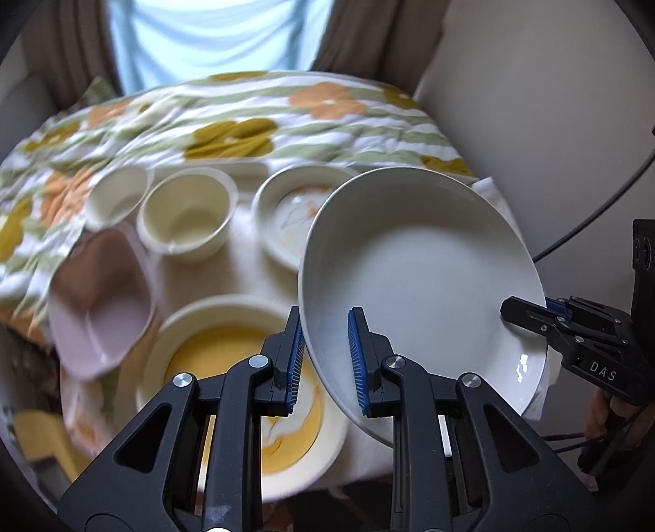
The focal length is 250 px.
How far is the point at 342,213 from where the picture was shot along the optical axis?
131 mm

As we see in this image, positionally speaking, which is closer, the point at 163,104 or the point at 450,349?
the point at 450,349

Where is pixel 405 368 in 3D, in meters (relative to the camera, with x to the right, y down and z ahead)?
(0.025, 0.038, 0.074)

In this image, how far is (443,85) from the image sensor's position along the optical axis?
0.963 meters

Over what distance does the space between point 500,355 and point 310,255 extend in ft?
0.424

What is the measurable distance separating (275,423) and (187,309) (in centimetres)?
13.4

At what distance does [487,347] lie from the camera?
12.3cm

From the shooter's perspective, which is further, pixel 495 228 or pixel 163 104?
pixel 163 104

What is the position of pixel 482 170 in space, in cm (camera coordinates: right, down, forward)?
(63.9, -34.3, 86.9)

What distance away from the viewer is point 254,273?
274mm

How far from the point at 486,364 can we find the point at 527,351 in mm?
37

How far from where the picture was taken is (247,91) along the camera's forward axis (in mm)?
798

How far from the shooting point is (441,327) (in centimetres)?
12.6

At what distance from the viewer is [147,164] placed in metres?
0.564

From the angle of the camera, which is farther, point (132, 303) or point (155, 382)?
point (132, 303)

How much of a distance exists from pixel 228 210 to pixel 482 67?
3.801 ft

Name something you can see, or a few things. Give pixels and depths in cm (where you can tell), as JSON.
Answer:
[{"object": "flowered quilt", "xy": [245, 118], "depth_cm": 70.2}, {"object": "smaller white cup", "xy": [116, 196], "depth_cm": 27.3}, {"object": "pink bowl", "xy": [98, 315]}, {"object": "large white plate", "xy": [421, 282], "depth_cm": 13.6}, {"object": "cream cup", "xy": [188, 215], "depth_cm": 28.5}, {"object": "white patterned bowl", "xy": [294, 208], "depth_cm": 32.6}]

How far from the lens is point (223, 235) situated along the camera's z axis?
0.253 metres
